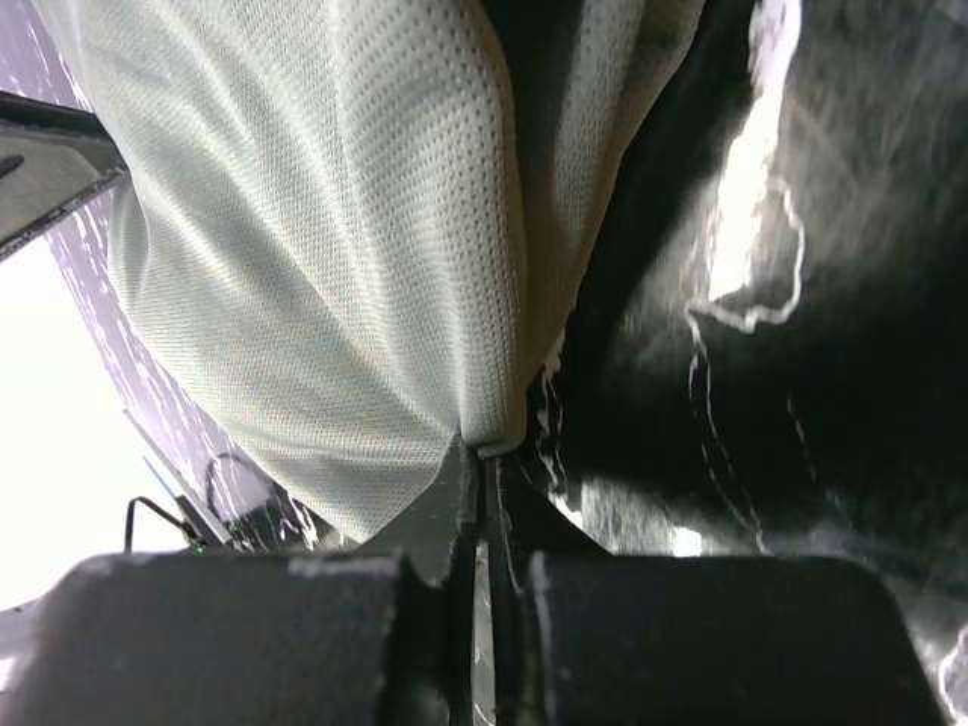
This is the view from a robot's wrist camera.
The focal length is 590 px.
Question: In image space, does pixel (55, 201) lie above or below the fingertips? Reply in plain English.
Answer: Pixel (55, 201) appears above the fingertips in the camera image.

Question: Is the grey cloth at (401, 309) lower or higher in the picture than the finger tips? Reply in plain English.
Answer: The grey cloth at (401, 309) is higher in the picture.

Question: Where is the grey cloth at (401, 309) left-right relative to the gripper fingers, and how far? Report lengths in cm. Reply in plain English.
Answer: The off-center distance of the grey cloth from the gripper centerline is 1.6 cm to the left.

